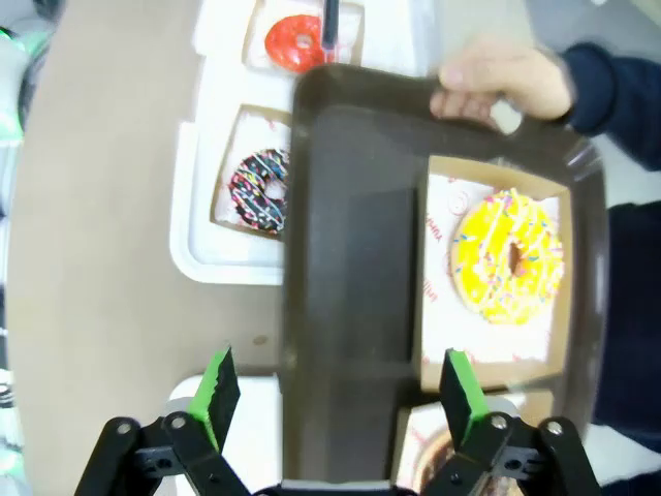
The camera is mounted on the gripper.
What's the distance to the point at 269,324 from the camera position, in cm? The camera is 43 cm from the point at 269,324.
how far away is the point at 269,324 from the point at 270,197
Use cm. About 15 cm apart.
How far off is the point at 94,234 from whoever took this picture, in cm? The point at 94,234 sits about 39 cm away.
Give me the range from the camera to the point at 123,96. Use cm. Roughly 40 cm from the viewpoint.
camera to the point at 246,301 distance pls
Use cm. Maybe 42 cm.
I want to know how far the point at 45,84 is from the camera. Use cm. Looks like 37 cm.
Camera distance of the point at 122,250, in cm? 39 cm or so.
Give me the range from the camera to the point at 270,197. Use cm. Roughly 39 cm from the viewpoint.
